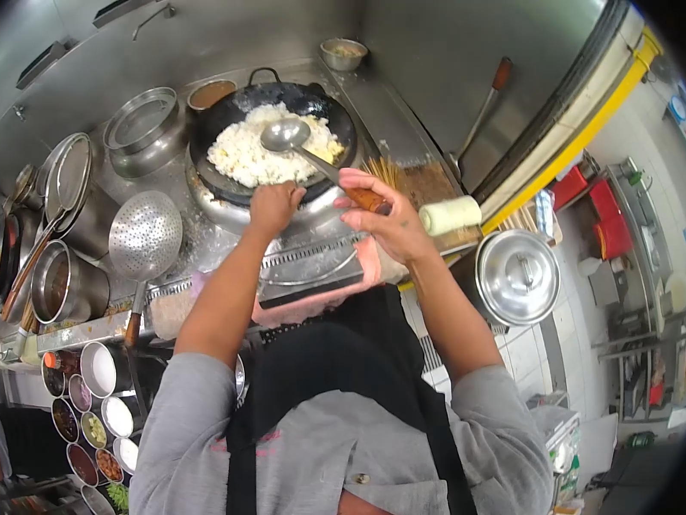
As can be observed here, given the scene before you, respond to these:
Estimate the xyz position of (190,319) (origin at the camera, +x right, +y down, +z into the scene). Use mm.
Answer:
(-210, 86, 313)

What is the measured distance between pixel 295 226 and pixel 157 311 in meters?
0.42

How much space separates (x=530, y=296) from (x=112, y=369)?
131.1cm

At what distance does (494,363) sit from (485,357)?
23 mm

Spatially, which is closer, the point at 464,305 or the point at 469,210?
the point at 464,305

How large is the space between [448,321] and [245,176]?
1.831ft

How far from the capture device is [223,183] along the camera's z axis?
56.9cm

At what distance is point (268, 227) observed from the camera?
45.3 cm

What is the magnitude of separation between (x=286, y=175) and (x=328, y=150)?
12.5 cm

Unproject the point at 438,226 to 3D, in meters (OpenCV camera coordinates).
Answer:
(0.242, -0.078, 0.629)

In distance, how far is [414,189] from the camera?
0.72m

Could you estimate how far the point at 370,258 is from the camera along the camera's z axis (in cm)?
63.1

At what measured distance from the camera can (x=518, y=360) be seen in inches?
53.50

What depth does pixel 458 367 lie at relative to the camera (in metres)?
0.36

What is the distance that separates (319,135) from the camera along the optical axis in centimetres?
66.5

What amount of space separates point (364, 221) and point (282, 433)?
0.25 meters

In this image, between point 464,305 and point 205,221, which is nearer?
point 464,305

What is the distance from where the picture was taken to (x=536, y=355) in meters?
1.37

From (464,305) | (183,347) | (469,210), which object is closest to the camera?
(183,347)

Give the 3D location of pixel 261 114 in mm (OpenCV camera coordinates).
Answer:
(-227, -419, 661)

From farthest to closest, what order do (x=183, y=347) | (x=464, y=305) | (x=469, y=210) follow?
(x=469, y=210), (x=464, y=305), (x=183, y=347)

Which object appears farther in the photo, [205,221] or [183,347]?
[205,221]

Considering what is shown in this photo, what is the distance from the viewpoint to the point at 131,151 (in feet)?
2.10
